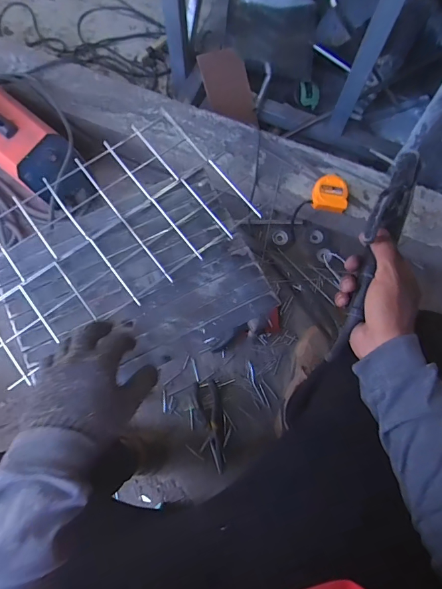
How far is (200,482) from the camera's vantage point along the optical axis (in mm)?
818

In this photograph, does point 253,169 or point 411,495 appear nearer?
point 411,495

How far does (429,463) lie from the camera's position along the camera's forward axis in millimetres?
326

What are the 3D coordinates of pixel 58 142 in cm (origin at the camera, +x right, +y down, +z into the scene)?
(-36.1, -33.9, 81.8)

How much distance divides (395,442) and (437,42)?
51.78 inches

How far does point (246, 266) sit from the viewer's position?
1.758 feet

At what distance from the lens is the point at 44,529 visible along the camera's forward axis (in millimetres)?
273

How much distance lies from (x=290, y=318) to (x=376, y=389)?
1.747 ft

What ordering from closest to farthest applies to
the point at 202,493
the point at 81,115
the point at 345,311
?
the point at 345,311
the point at 202,493
the point at 81,115

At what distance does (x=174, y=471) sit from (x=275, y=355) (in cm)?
34.7

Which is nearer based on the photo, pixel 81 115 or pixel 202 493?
pixel 202 493

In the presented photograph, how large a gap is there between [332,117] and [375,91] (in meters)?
0.26

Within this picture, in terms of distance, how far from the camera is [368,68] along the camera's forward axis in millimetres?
897

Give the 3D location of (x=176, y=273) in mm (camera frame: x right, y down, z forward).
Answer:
(-64, -30, 528)

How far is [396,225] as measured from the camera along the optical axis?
1.337ft

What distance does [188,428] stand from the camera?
33.13 inches

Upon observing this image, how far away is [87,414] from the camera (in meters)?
0.33

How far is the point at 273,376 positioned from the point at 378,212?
0.57 metres

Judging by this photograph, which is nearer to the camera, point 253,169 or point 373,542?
point 373,542

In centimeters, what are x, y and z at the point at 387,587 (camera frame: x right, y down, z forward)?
(19.3, 34.0, 42.7)

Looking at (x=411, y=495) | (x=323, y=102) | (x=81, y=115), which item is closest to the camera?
(x=411, y=495)

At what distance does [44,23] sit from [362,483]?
1.88 m

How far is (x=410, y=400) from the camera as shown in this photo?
0.35m
